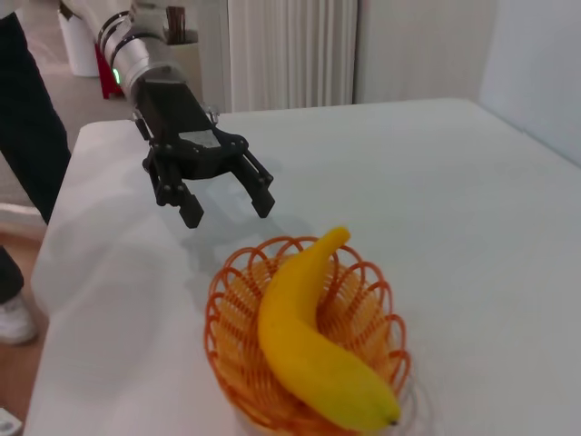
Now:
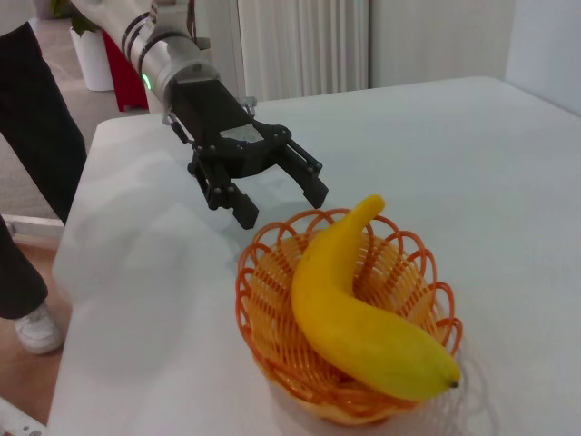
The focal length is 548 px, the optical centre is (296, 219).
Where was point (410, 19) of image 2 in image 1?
[395, 32]
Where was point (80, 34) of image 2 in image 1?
[67, 17]
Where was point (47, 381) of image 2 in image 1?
[20, 371]
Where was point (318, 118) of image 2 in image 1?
[298, 133]
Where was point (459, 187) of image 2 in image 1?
[426, 213]
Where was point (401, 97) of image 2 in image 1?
[380, 115]
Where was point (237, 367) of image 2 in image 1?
[203, 386]
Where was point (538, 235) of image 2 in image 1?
[494, 266]
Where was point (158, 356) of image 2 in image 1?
[129, 372]
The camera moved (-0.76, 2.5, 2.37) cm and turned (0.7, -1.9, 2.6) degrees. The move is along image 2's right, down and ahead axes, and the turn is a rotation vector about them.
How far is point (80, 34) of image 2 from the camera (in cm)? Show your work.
Same point in image 1: (67, 17)
Lens distortion: small
With the camera's turn undone = (67, 17) rotated by (-0.7, 1.9, -2.6) degrees = (80, 37)
Disparity in y = 37 − 34 = 3 px, too small to triangulate
Depth by eye ≈ 344.3 cm
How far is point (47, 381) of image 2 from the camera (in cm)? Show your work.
Same point in image 1: (20, 371)
Lens distortion: small
With the camera's turn undone = (20, 371) rotated by (-0.7, 1.9, -2.6) degrees = (49, 388)
Disparity in y = 388 − 381 = 7 px, too small to triangulate
Depth by eye ≈ 141.9 cm
